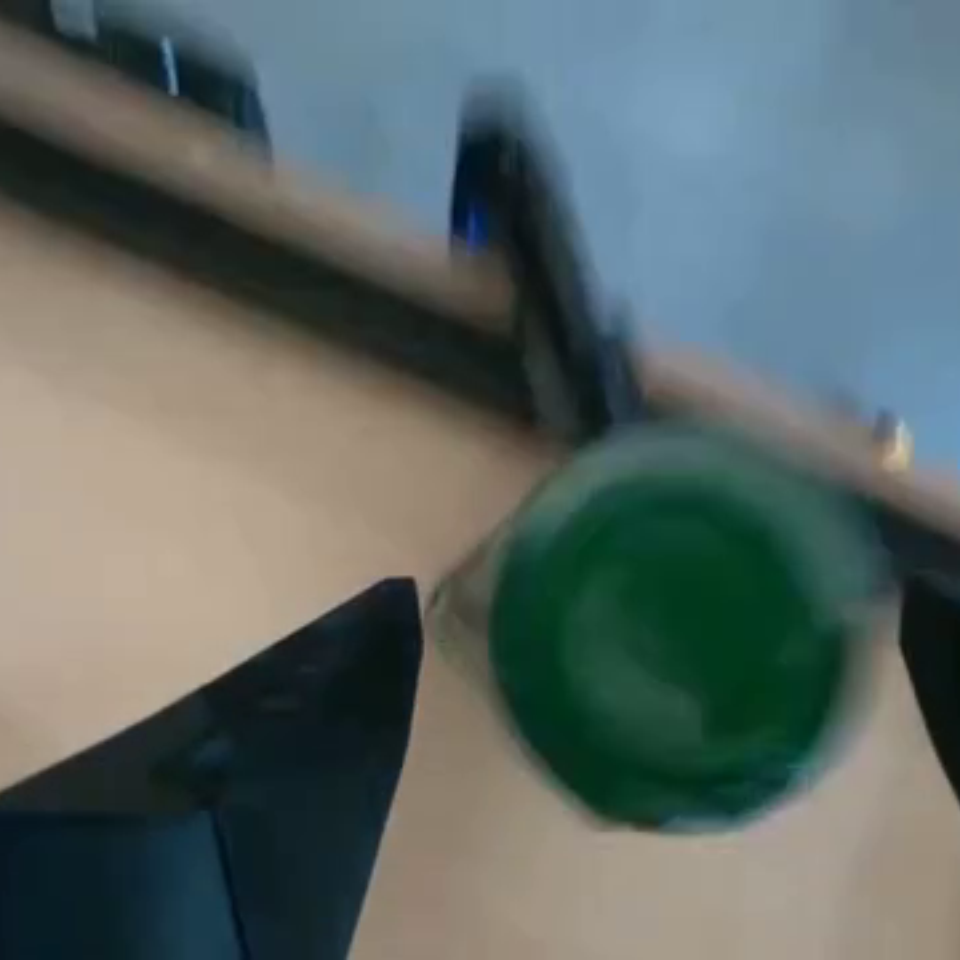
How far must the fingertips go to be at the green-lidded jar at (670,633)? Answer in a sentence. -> I'd put it at 1.3 cm.
